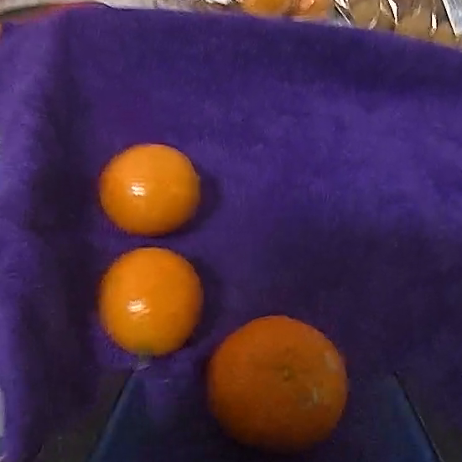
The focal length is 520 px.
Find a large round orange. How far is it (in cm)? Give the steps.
Location: (273, 376)
Edge pixels: (207, 384), (346, 384)
Size in the image = 346 - 207 = 139 px
Actual size ≈ 4.1 cm
Depth = focal length * actual size / size in the image = 520 * 4.1 / 139 = 15.3 cm
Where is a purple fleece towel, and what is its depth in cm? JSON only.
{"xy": [371, 172], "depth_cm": 23.6}
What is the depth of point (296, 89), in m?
0.247
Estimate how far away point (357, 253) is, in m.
0.208
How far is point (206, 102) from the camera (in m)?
0.229
